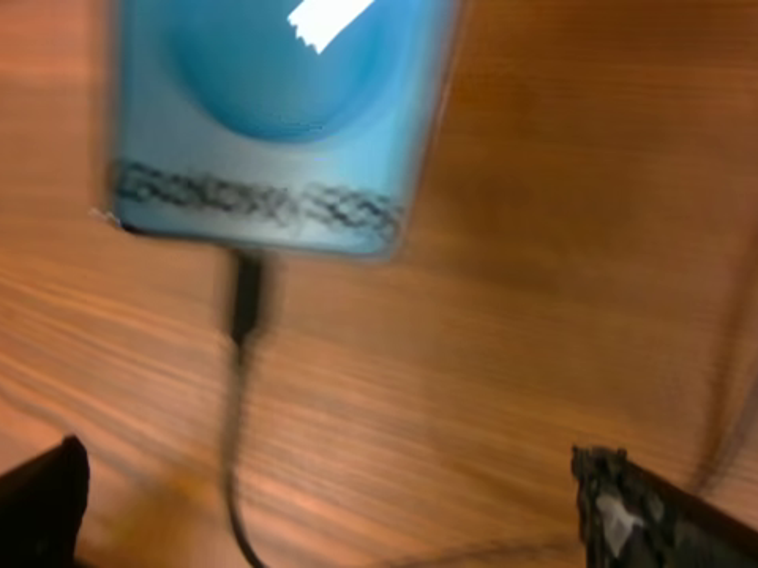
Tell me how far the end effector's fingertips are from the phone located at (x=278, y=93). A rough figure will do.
around 8 centimetres
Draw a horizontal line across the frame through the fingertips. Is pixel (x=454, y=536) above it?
no
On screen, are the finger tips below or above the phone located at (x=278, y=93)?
below
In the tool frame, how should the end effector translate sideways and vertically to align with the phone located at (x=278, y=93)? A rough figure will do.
1 centimetre to the left / 6 centimetres up
